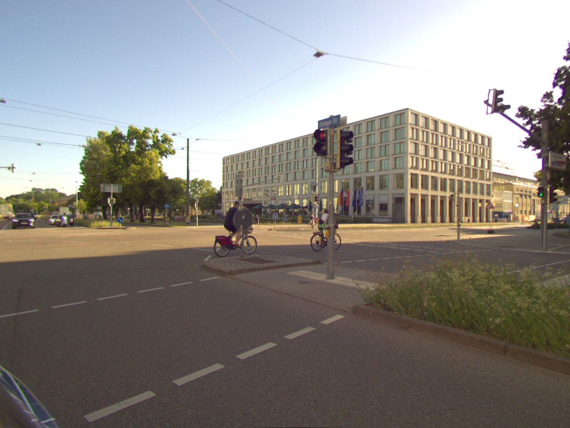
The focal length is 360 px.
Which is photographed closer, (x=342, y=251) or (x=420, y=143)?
(x=342, y=251)

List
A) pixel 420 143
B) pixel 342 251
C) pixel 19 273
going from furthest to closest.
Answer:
1. pixel 420 143
2. pixel 342 251
3. pixel 19 273

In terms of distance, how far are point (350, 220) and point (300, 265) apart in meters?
58.0

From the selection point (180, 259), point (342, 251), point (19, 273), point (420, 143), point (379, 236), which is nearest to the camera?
point (19, 273)

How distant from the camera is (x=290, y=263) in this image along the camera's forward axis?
386 inches

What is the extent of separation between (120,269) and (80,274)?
97cm

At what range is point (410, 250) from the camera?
16297 mm

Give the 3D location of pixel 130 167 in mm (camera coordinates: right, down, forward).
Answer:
(-28020, -8309, 66042)

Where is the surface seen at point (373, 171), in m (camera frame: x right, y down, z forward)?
(19.66, -9.21, 77.62)

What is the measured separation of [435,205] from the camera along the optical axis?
77396 mm

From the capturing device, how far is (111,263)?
1096 cm

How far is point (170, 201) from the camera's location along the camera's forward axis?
55.5 m

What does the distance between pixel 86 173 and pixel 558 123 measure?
274ft

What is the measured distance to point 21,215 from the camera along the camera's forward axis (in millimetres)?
40923

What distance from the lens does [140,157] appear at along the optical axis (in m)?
63.6

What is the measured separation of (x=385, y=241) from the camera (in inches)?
876

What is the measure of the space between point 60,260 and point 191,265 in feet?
15.2

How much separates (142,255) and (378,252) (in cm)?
939

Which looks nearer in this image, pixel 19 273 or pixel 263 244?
pixel 19 273

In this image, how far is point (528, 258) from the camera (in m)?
13.5

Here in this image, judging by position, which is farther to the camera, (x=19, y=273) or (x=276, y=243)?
(x=276, y=243)

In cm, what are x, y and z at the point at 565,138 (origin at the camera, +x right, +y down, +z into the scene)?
(1672, -434, 2045)

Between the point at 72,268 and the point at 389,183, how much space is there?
70344 millimetres
